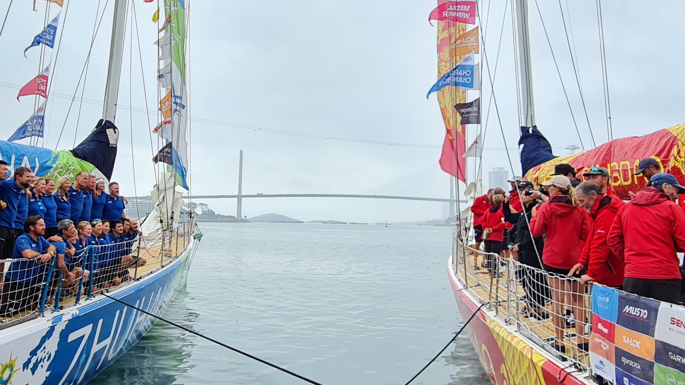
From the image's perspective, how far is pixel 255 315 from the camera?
10.3m

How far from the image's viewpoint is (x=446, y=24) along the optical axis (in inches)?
470

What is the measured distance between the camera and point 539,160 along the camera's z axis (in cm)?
827

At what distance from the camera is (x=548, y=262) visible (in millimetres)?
4589

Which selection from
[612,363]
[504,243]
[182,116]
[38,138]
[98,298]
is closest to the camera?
[612,363]

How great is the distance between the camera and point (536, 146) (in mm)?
8452

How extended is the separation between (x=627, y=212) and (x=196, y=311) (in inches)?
343

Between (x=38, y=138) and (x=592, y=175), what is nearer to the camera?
(x=592, y=175)

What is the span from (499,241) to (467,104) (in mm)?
2135

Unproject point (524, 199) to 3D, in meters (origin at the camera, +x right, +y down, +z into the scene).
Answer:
(1.91, 0.06, 5.79)

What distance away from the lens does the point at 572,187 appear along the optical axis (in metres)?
4.70

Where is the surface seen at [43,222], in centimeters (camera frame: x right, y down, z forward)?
(-257, 25, 461)

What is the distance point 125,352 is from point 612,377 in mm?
5957

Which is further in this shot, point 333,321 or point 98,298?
point 333,321

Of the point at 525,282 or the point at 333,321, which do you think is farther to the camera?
the point at 333,321

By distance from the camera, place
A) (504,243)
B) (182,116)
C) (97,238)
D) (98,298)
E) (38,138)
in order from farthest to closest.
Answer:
(182,116) → (38,138) → (504,243) → (97,238) → (98,298)

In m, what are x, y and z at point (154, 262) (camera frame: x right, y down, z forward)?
(-2.89, 1.06, 8.33)

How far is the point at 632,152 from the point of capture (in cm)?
510

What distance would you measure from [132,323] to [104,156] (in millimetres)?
2968

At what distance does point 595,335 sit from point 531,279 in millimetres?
1705

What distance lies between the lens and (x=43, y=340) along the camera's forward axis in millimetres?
4091

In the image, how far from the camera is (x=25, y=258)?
164 inches

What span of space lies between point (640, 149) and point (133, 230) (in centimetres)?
627
